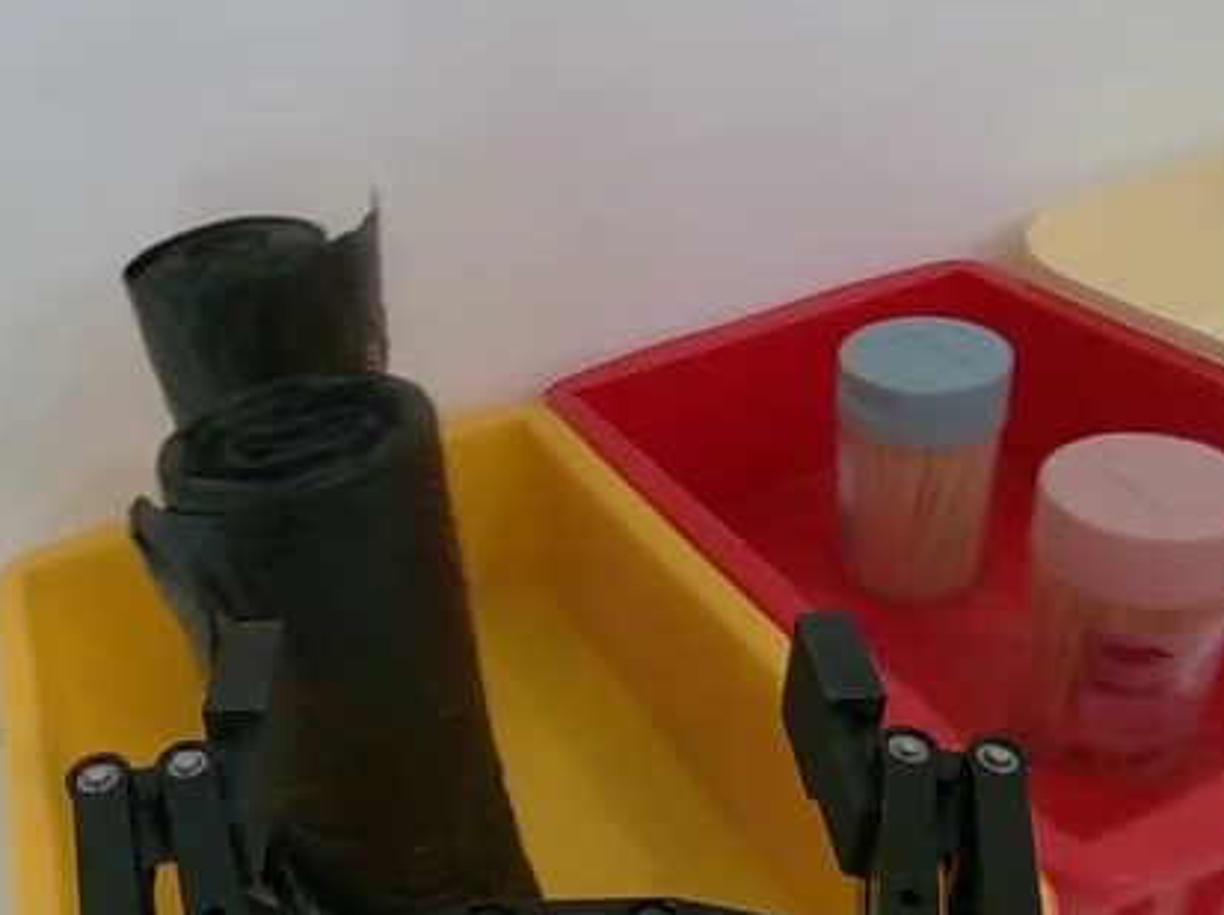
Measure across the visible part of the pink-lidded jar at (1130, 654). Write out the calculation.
Real size ~ 8.9 cm
Edges: (1115, 771), (1159, 437)
Size in pixels = sqrt((1159 - 1115)**2 + (771 - 437)**2) = 337 px
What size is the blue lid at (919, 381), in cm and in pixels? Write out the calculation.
Real size ~ 4.8 cm
Edges: (840, 381), (1009, 381)
Size in pixels = 1009 - 840 = 169 px
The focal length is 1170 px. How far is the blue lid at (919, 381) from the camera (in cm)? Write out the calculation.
Distance = focal length * real size / size in pixels = 1170 * 4.8 / 169 = 33.2 cm
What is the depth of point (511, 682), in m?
0.38
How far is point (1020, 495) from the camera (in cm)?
42.1
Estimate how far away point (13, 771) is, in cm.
27.7
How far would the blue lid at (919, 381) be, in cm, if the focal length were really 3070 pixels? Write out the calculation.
Distance = focal length * real size / size in pixels = 3070 * 4.8 / 169 = 87.2 cm
